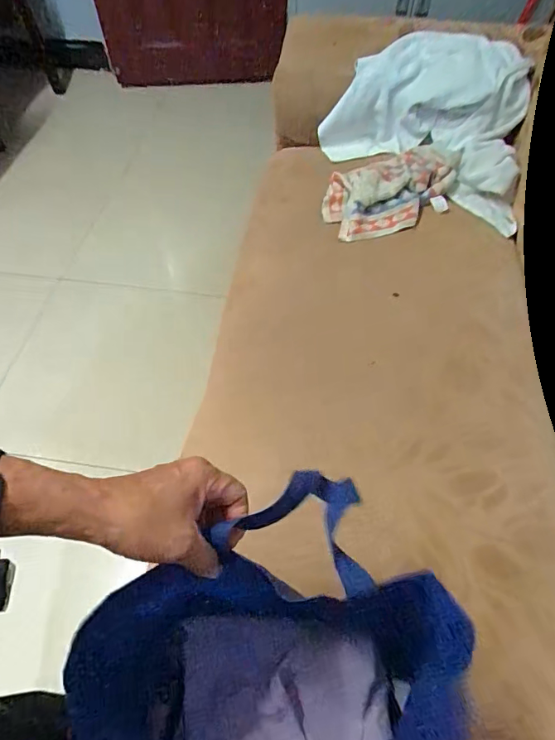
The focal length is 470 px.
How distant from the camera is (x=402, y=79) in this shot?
1.175 metres

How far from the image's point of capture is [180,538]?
0.328 m

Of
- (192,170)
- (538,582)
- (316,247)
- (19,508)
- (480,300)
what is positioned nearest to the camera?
(19,508)

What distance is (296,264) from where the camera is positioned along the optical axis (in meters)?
1.092

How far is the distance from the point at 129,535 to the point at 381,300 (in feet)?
2.585

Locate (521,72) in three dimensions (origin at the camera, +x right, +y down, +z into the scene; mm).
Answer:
(583, -712, 1125)

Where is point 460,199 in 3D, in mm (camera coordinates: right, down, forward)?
(445, -417, 1146)

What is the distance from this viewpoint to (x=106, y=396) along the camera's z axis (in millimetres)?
1743

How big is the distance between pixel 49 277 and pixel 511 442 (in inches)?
59.91

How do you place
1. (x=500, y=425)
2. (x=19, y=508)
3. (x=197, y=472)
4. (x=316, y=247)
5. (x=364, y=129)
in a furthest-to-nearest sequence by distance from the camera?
1. (x=364, y=129)
2. (x=316, y=247)
3. (x=500, y=425)
4. (x=197, y=472)
5. (x=19, y=508)

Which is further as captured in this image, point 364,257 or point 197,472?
point 364,257

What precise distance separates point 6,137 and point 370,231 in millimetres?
1508

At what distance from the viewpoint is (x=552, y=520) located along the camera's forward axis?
715 millimetres

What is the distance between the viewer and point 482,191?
114.2cm

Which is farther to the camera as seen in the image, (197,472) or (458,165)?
(458,165)

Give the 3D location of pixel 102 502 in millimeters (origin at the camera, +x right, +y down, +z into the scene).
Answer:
(-116, 87, 311)

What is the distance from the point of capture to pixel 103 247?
1.665 m

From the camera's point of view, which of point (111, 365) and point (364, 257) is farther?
point (111, 365)

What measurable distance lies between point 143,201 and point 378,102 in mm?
823

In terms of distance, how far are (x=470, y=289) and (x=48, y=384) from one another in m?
1.445

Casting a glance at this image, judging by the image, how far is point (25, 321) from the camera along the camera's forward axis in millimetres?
1662

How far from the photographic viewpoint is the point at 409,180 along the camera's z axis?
1118mm

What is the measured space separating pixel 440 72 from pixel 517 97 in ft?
0.649
